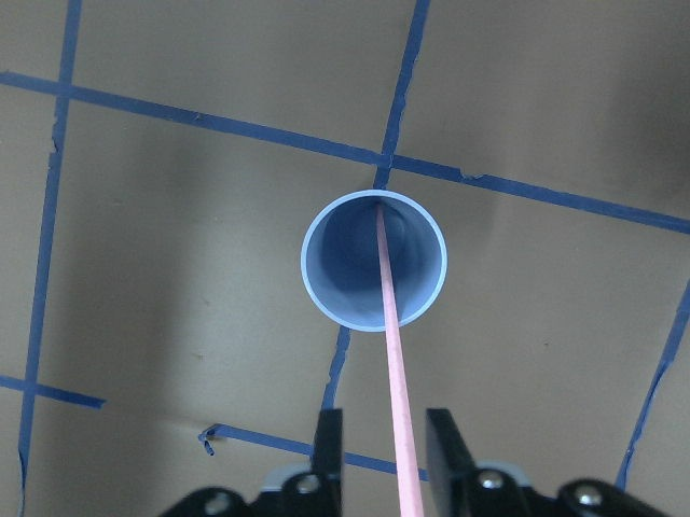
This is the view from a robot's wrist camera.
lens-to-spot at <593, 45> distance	34.3 cm
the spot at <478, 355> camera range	38.6 cm
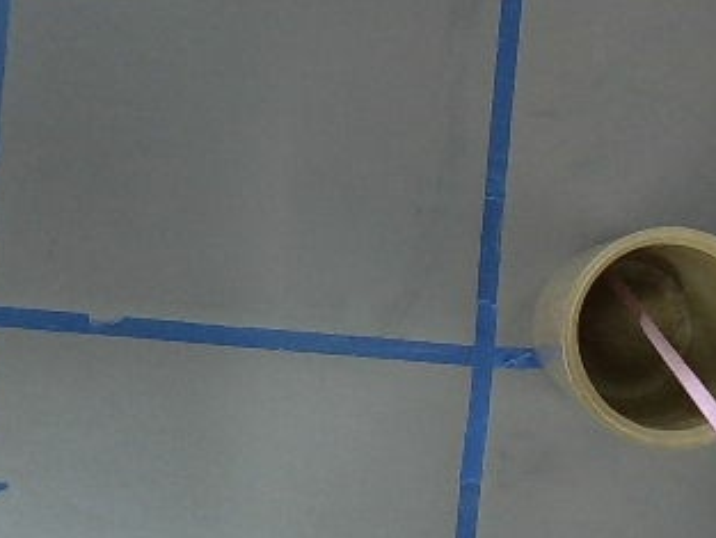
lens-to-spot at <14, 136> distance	53.2 cm
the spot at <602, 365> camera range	49.9 cm
